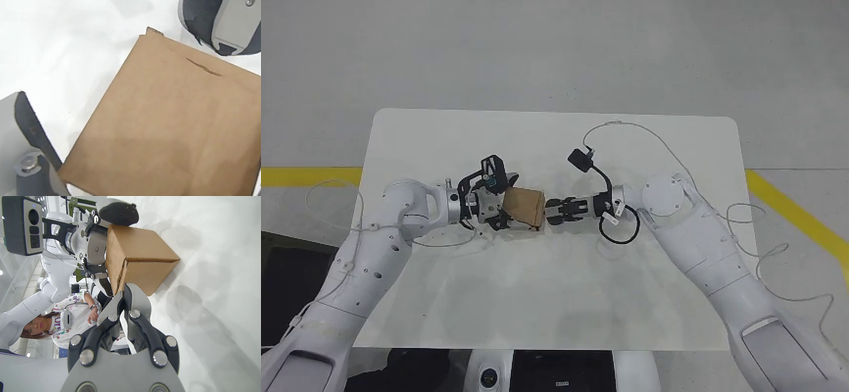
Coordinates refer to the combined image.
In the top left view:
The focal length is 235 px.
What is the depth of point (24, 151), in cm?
8.2
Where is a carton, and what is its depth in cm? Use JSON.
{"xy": [178, 149], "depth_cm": 10.3}
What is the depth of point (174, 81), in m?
0.117
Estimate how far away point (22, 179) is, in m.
0.072
